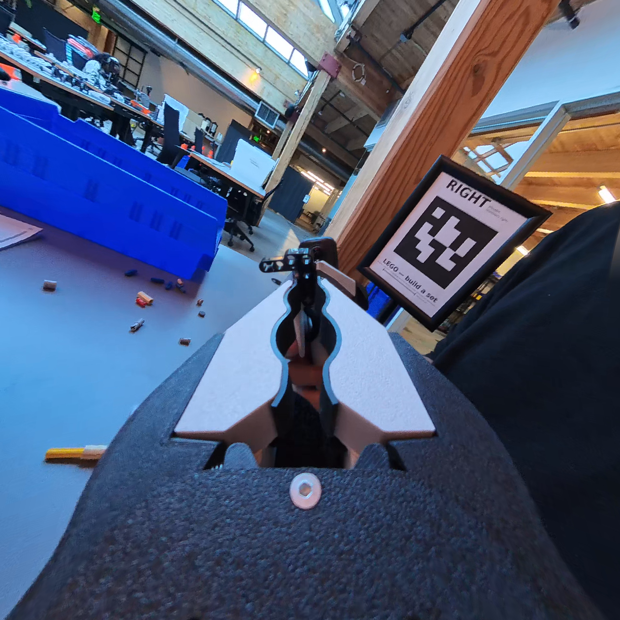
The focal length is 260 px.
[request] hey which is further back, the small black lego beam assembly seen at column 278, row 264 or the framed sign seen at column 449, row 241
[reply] The framed sign sits farther back.
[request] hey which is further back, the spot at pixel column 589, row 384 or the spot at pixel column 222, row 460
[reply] The spot at pixel column 589, row 384 sits farther back.
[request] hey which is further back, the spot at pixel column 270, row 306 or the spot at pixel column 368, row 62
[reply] The spot at pixel column 368, row 62 sits farther back.
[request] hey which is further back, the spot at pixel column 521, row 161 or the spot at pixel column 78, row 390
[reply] The spot at pixel column 521, row 161 sits farther back.
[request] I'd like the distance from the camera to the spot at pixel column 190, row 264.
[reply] The camera is 36.7 centimeters from the spot at pixel column 190, row 264.
